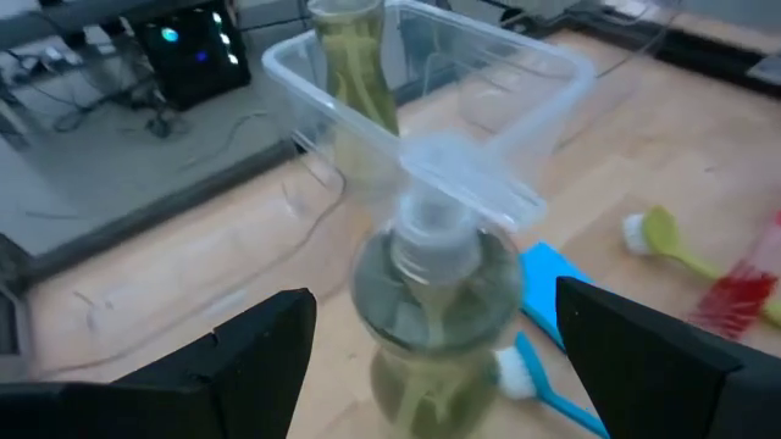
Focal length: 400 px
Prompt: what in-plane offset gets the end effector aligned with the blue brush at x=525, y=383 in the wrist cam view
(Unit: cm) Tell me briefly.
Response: The offset is 8.2 centimetres to the right and 14.5 centimetres down.

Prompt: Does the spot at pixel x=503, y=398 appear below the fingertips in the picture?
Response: Yes.

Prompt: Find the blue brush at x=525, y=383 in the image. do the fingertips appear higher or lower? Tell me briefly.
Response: The fingertips are higher in the image.

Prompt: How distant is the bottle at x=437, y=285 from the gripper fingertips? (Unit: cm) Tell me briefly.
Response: 2.2 centimetres in a straight line.

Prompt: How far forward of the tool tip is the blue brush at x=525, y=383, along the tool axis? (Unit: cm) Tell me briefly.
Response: Estimated 12.6 centimetres.

